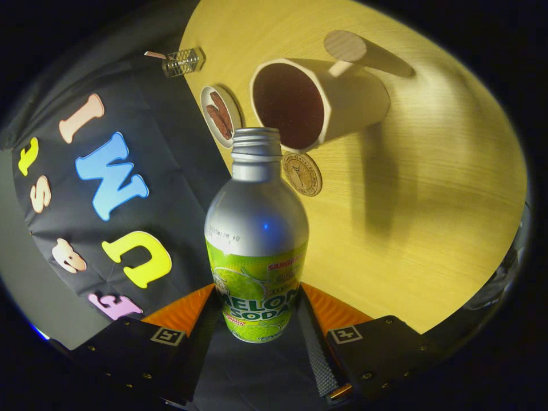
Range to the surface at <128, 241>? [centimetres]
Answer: Around 58.8 centimetres
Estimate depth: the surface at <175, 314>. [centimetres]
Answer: Around 8.2 centimetres
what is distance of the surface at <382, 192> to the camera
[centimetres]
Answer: Around 19.2 centimetres
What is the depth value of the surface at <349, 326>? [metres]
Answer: Around 0.069 metres
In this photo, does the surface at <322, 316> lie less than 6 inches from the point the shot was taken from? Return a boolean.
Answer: True
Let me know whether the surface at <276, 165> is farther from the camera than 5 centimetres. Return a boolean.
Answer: True
